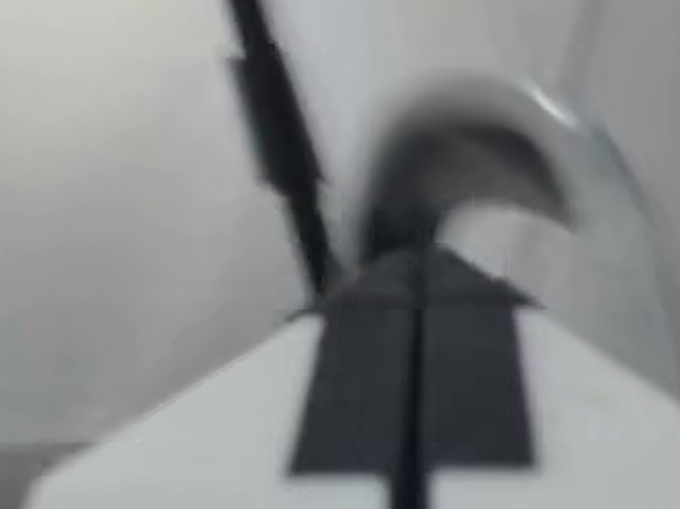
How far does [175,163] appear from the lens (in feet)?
2.958

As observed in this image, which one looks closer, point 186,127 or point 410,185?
point 410,185

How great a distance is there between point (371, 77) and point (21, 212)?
1.064 ft

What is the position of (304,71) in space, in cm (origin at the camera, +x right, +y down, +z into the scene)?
(-2.0, -10.3, 75.0)

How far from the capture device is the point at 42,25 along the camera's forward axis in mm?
917

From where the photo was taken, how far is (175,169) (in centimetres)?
90.1

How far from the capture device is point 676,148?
483 mm

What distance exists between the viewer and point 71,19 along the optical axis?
36.18 inches

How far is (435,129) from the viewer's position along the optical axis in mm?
218

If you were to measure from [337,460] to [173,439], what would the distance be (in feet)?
0.034

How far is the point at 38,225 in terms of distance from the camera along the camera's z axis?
0.902 metres

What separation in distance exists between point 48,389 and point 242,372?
0.837m

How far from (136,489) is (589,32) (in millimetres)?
462

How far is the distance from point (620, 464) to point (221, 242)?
2.670 feet

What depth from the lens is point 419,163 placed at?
0.225 meters

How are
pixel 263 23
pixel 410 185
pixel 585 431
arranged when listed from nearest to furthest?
pixel 585 431
pixel 410 185
pixel 263 23

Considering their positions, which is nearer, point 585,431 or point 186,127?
point 585,431

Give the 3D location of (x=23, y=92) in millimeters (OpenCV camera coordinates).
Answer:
(-214, -110, 912)

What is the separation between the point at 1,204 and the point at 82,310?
0.296 feet

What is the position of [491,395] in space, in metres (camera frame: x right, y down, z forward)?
(0.010, 0.009, 0.084)

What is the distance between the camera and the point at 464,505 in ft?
0.236

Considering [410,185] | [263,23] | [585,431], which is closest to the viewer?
[585,431]
